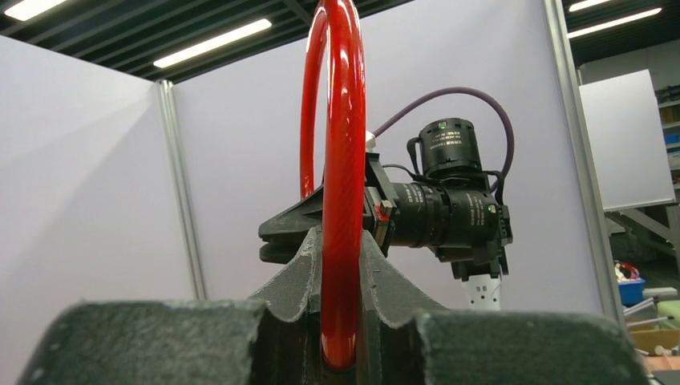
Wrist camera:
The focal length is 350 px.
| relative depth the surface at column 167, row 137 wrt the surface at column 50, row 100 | 28.5 cm |
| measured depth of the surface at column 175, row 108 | 103.0 cm |
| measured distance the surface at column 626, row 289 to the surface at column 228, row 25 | 380.7 cm |
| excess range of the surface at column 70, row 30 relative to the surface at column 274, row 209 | 156.9 cm |
